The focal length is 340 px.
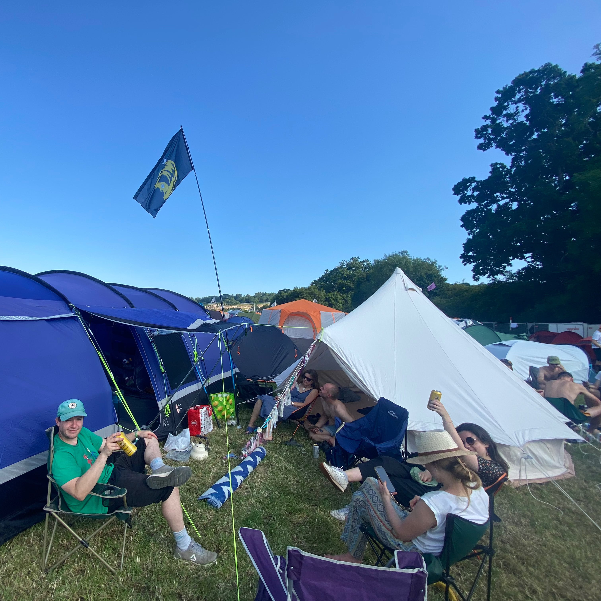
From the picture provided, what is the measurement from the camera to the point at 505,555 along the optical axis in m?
2.61

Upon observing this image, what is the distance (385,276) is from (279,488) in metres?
32.3

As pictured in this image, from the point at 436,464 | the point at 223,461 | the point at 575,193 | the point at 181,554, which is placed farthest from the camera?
the point at 575,193

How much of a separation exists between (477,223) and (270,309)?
13660mm

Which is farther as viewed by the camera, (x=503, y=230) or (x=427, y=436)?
(x=503, y=230)

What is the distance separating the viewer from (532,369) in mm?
6570

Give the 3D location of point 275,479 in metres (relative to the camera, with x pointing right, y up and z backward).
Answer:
(-0.27, -1.90, -3.60)

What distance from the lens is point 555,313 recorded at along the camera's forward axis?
53.8 ft

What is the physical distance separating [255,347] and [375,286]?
29053 mm

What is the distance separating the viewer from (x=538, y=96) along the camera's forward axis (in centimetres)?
1825

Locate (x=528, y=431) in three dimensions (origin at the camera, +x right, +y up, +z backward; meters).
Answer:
(2.49, -1.43, -3.70)

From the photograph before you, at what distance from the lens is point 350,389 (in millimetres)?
5391

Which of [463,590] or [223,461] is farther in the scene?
[223,461]

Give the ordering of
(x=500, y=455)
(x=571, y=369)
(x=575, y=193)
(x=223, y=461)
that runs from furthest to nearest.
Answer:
(x=575, y=193)
(x=571, y=369)
(x=223, y=461)
(x=500, y=455)

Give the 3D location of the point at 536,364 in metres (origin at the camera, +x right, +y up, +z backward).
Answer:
(5.09, -1.39, -7.30)

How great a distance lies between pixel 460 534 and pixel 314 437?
113 inches

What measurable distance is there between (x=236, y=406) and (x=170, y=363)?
1228mm

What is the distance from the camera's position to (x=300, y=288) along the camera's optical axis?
40875 millimetres

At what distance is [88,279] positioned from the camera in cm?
594

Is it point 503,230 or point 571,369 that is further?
point 503,230

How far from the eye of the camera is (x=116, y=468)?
262cm

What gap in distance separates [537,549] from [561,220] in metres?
18.3

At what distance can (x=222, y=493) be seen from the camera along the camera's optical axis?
3.15 meters
